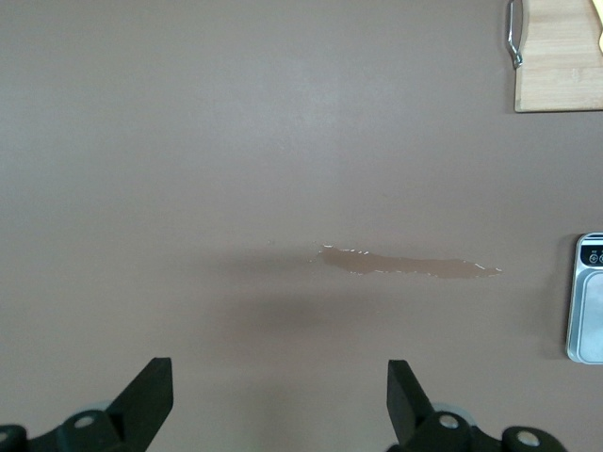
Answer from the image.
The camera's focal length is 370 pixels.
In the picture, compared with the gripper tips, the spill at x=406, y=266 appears higher.
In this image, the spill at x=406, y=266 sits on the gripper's right.
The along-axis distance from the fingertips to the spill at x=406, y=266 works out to 0.40 meters.
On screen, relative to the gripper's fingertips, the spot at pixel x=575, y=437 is lower.
